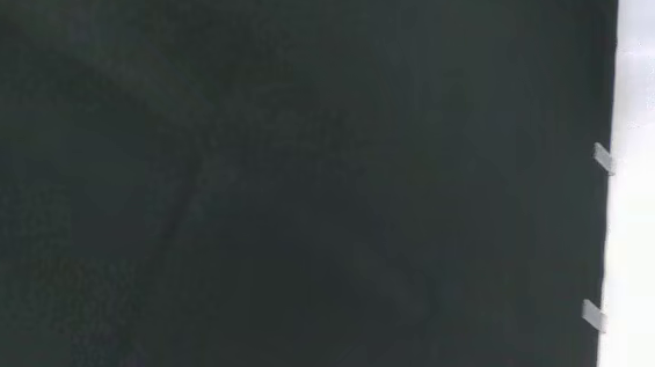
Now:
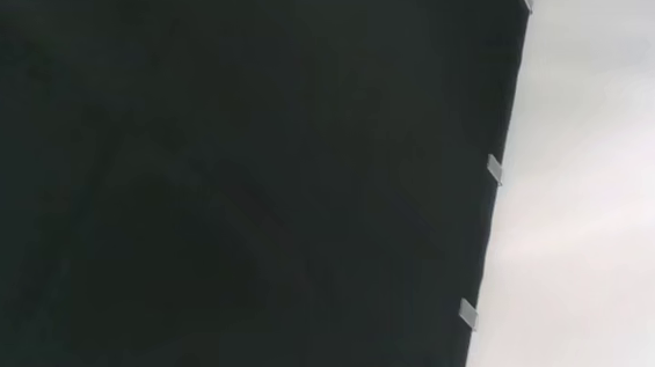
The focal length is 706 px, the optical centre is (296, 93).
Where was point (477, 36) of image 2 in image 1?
[564, 20]
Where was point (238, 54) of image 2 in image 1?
[309, 68]
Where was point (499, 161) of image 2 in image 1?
[607, 150]
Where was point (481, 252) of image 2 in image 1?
[600, 249]
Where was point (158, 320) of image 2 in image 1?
[259, 345]
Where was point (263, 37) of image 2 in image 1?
[334, 47]
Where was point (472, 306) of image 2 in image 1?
[596, 307]
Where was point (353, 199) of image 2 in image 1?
[449, 204]
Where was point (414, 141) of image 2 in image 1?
[509, 138]
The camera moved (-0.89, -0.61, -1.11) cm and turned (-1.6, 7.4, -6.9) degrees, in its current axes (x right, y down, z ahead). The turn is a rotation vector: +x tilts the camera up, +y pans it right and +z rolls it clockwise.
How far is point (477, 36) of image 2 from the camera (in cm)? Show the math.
In image 1: (564, 20)
Lens distortion: small
Corrected for the turn = (564, 20) rotated by (1.6, -7.4, 6.9) degrees = (472, 30)
Parallax in y = 30 - 36 = -6 px, too small to triangulate
Depth by eye ≈ 77.7 cm
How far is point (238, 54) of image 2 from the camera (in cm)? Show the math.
In image 1: (309, 68)
Lens distortion: small
Corrected for the turn = (309, 68) rotated by (1.6, -7.4, 6.9) degrees = (222, 44)
Parallax in x = 222 - 238 = -16 px
Pixels from centre = 222 - 296 = -74 px
Depth = (focal length * move right - pixels from centre * move ahead) / parallax = (706 * (-0.89) - (-74) * (-1.11)) / (-16) = (-628.34 - 82.14) / (-16) = -710.48 / (-16) = 44.4 cm
